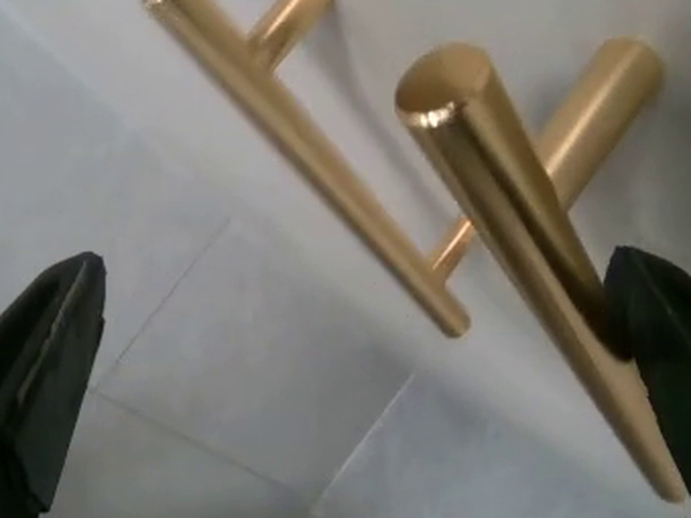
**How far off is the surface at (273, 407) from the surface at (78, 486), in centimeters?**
22.8 centimeters

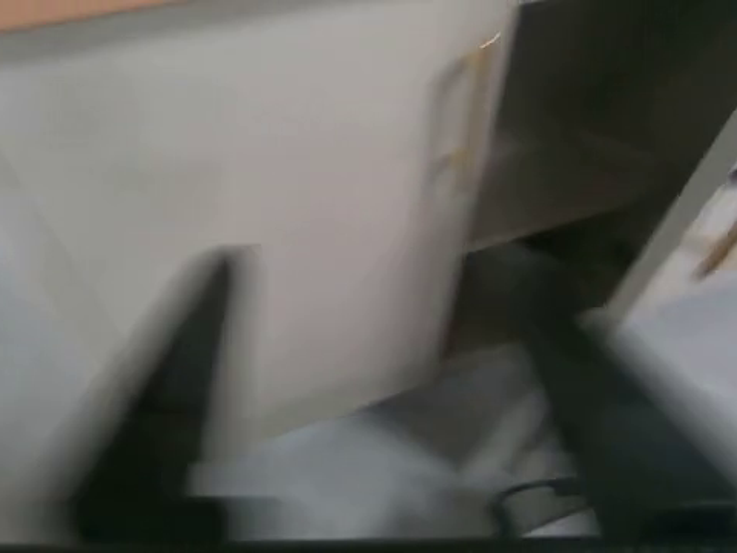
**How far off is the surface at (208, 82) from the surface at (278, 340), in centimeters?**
33.3 centimeters

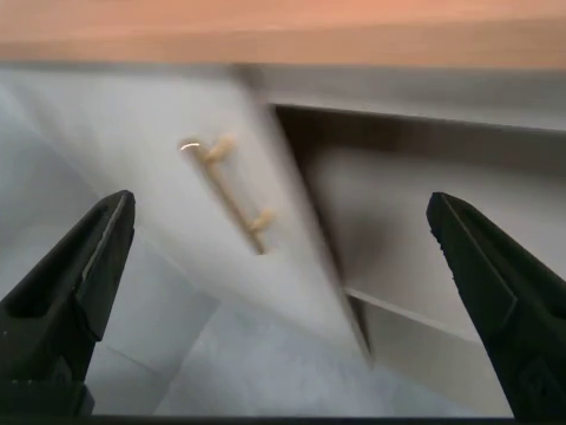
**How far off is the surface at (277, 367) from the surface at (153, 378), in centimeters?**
28.6 centimeters

